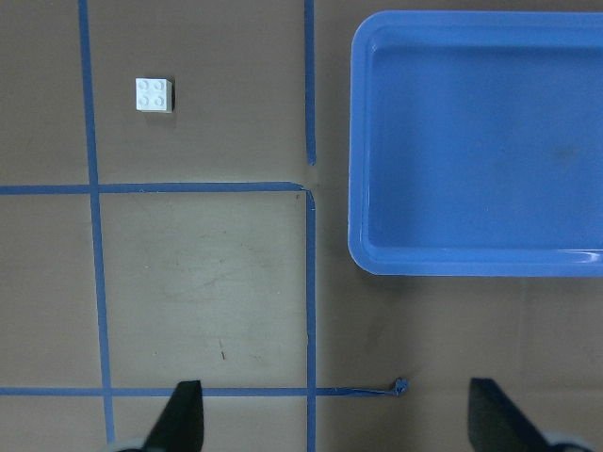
### width check, the white block seen at (154, 91) vs 20 mm: is it wider
Return JSON.
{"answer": true}

### How far away from the viewer does the white block seen at (154, 91) sit? Report lengths in millimetres. A rough figure will do. Return JSON.
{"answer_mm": 454}

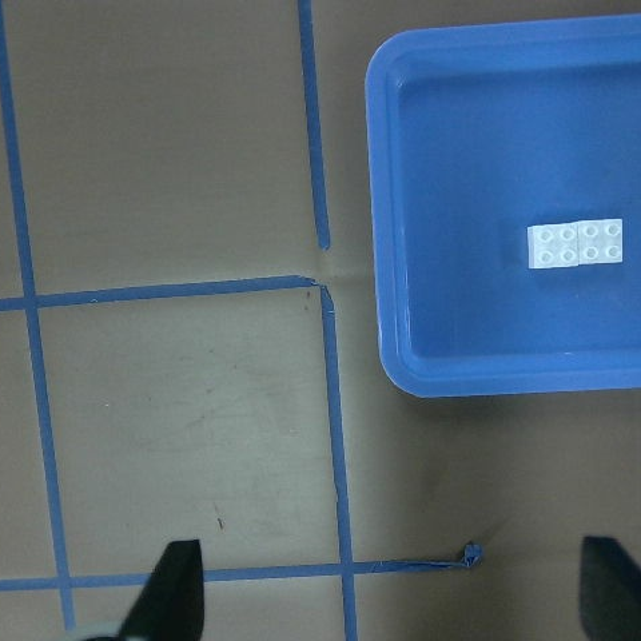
### How far away from the viewer does the white block seen at (600, 237) sit? Report lengths in millimetres. A rough figure will do. Return JSON.
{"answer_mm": 458}

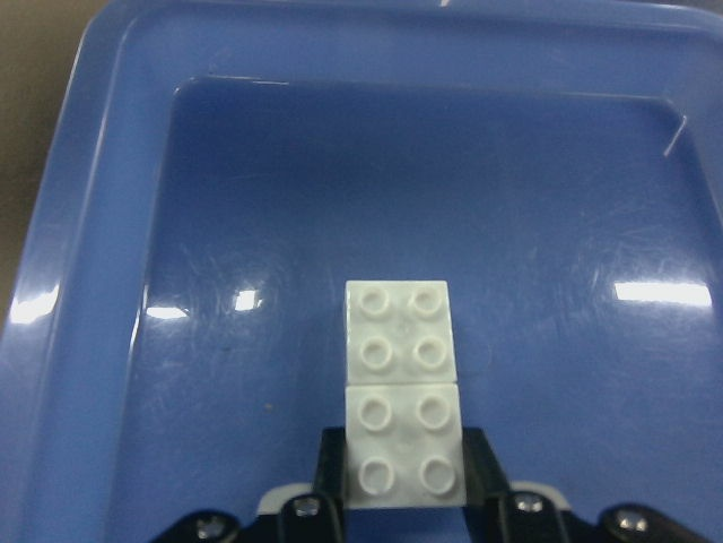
### How far away from the viewer does the block seen at (400, 344) sit? Report lengths in millimetres. A rough figure will do. Return JSON.
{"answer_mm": 155}

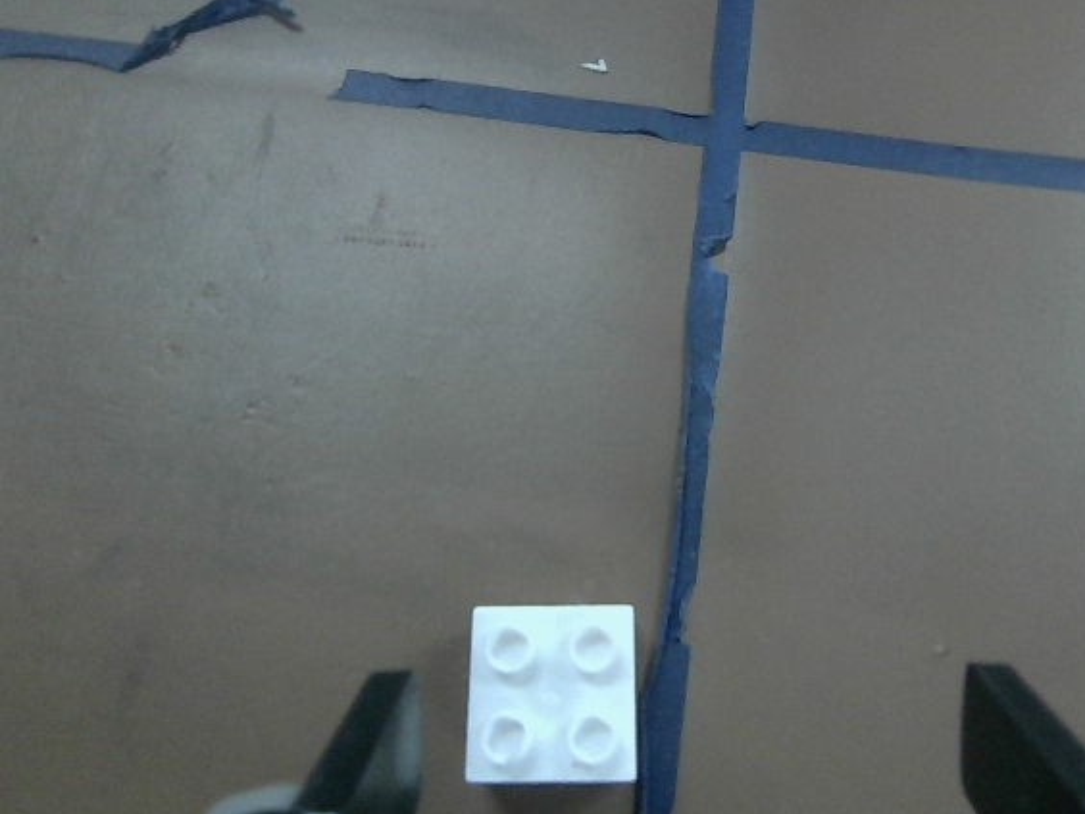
### How far away from the viewer does the white block seen at (553, 666) sit? Report lengths in millimetres. A rough figure will do. Return JSON.
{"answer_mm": 170}

